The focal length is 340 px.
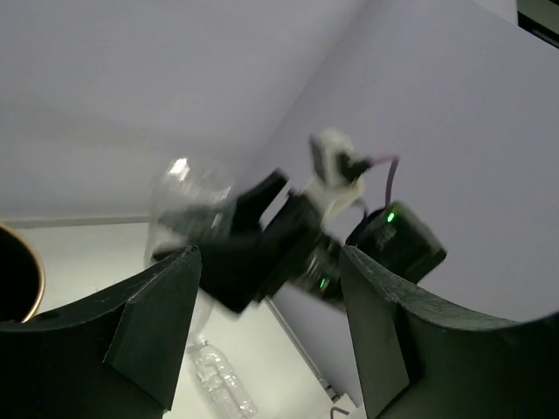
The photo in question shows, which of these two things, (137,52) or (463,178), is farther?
(463,178)

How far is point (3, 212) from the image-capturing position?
2.415 ft

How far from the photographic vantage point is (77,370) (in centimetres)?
6.3

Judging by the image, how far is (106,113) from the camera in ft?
2.322

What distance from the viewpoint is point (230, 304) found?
0.896ft

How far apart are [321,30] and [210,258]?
32.73 inches

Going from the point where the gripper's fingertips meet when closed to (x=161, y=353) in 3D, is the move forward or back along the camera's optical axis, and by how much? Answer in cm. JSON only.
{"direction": "back", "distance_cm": 4.5}

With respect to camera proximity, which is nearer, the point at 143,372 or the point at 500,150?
the point at 143,372

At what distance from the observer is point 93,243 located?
0.826 metres

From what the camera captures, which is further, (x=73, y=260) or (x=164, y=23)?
(x=73, y=260)

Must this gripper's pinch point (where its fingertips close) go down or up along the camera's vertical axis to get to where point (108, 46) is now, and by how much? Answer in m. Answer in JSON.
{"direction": "up", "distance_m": 0.322}

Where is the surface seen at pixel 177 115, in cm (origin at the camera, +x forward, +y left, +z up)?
(82.3, 25.2, 23.9)

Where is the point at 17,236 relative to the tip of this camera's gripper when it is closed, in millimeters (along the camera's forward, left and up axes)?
(294, 342, -13)

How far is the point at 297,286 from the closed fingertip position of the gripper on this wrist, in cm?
14.7

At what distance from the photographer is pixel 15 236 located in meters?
0.442

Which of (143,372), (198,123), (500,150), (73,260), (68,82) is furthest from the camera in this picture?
(198,123)

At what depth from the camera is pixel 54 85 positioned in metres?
0.609

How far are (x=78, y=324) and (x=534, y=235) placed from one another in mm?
809

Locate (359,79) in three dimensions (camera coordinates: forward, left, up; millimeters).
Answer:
(886, -202, 351)

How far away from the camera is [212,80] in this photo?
806 mm

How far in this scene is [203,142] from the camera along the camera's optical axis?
3.103 ft

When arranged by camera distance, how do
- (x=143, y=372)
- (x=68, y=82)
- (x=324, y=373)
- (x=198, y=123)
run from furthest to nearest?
(x=324, y=373), (x=198, y=123), (x=68, y=82), (x=143, y=372)

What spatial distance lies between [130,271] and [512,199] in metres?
0.870

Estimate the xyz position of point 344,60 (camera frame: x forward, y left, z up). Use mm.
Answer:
(911, -168, 412)

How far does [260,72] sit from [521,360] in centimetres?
92.1

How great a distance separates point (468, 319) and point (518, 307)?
0.781m

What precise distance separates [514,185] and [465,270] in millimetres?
203
